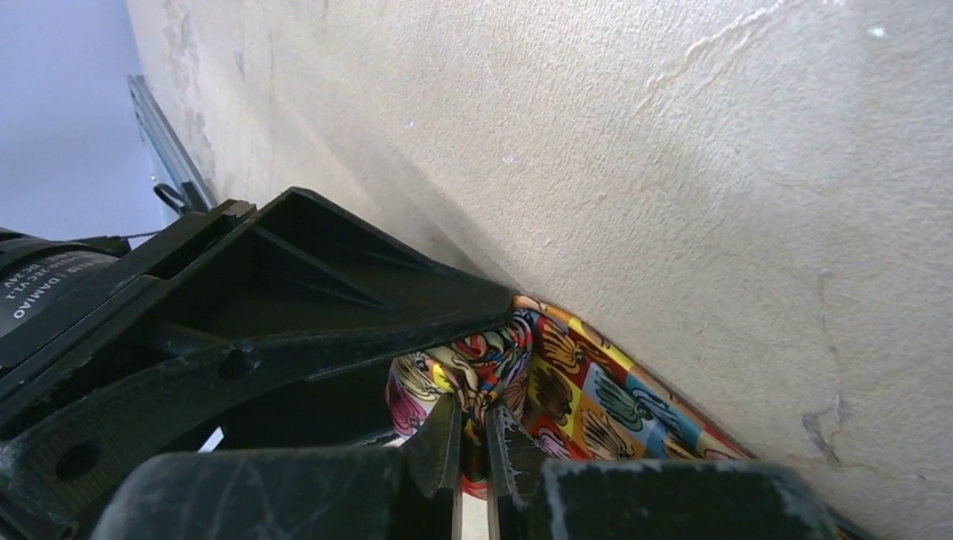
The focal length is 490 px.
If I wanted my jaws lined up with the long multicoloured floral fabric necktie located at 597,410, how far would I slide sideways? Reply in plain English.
Relative to the jaws, the side-to-side position of the long multicoloured floral fabric necktie located at 597,410 is 34 millimeters to the right.
